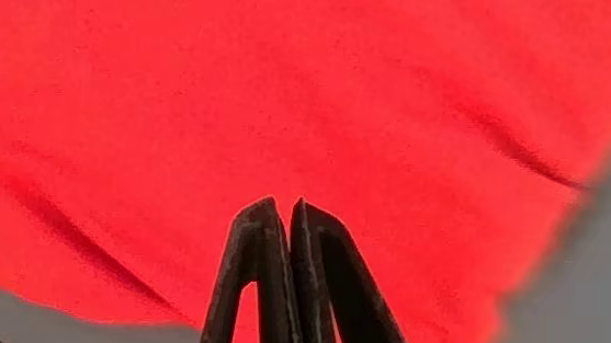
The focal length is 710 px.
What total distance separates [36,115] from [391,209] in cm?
13.0

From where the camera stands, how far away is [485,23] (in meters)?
0.250

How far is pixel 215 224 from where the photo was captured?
0.861ft

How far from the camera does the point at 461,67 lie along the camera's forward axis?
0.252 m

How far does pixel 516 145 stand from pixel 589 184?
47 millimetres

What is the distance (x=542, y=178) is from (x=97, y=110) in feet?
0.527

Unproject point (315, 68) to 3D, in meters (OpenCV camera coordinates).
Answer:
(0.002, -0.035, 0.246)

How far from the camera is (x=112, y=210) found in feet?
0.841

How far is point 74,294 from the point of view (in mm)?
260

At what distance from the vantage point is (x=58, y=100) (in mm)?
237

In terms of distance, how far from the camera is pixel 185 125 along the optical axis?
25.3cm

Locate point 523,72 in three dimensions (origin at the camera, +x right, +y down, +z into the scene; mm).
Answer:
(74, -33, 255)

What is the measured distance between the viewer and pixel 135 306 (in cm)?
26.7

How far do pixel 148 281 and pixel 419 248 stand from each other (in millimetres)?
103

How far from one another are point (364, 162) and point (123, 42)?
9.4cm

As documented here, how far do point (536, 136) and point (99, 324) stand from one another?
0.601ft

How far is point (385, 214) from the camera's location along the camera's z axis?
0.860 feet

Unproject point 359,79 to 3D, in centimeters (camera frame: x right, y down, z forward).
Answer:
(1.7, -3.1, 24.9)
